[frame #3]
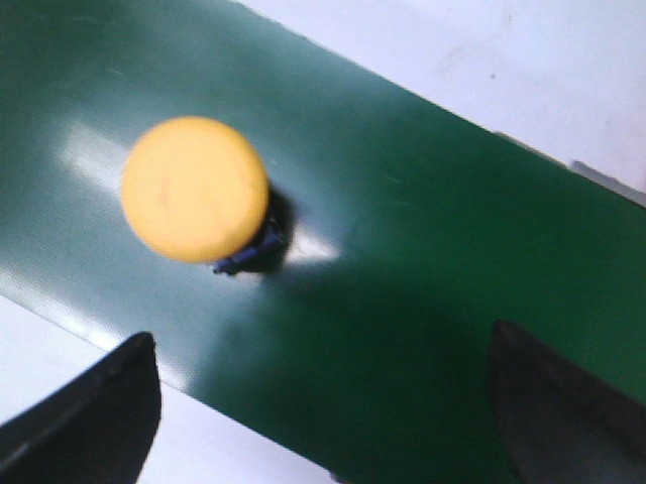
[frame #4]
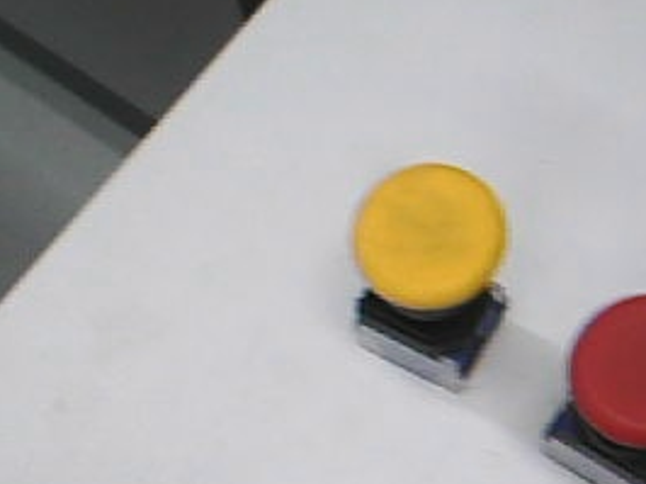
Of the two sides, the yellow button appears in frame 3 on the left.
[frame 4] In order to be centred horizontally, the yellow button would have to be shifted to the left.
